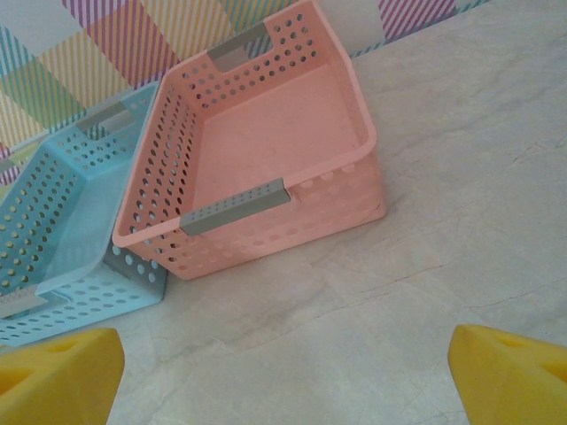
distance, fingertips to the pink basket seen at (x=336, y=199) (centimetres)	16.5
